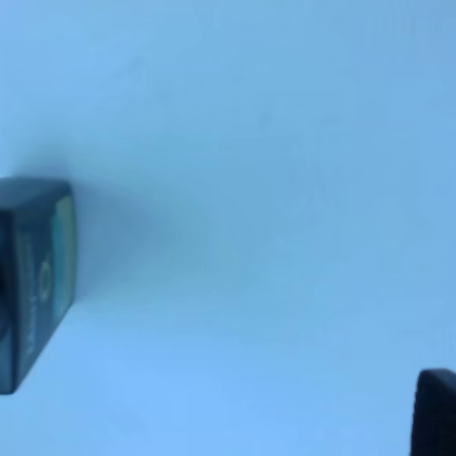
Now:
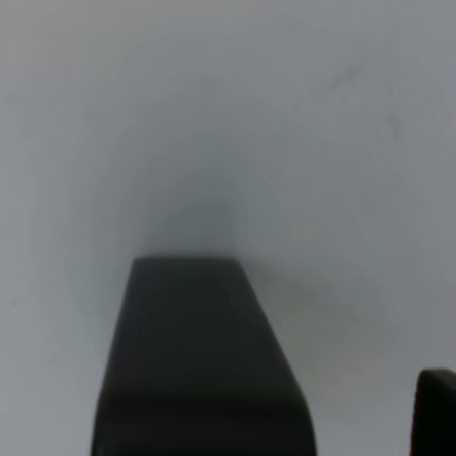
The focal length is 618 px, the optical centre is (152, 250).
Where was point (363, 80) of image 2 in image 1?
[140, 69]
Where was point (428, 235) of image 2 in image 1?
[188, 171]
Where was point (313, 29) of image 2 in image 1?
[106, 35]
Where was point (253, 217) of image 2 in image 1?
[74, 158]
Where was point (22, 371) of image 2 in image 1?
out of view
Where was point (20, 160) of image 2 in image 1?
out of view
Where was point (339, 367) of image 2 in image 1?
[135, 260]
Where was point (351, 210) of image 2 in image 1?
[137, 154]
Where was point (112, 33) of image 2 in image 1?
out of view
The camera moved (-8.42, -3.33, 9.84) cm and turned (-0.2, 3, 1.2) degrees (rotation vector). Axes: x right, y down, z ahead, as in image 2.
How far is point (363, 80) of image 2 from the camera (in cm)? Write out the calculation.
Match in image 1: (140, 69)
Lens distortion: small
With the camera's turn undone = (140, 69) rotated by (0.2, -3, -1.2) degrees = (104, 67)
Parallax in x = 104 - 363 = -259 px
Pixels from centre = 104 - 152 = -48 px
Depth = (focal length * move right - pixels from centre * move ahead) / parallax = (618 * (-8.42) - (-48) * 9.84) / (-259) = (-5203.56 - (-472.32)) / (-259) = -4731.24 / (-259) = 18.3 cm
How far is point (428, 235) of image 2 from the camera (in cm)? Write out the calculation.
Match in image 1: (188, 171)
Lens distortion: small
With the camera's turn undone = (188, 171) rotated by (0.2, -3, -1.2) degrees = (154, 169)
Parallax in x = 154 - 428 = -274 px
Pixels from centre = 154 - 152 = 2 px
Depth = (focal length * move right - pixels from centre * move ahead) / parallax = (618 * (-8.42) - 2 * 9.84) / (-274) = (-5203.56 - 19.68) / (-274) = -5223.24 / (-274) = 19.1 cm
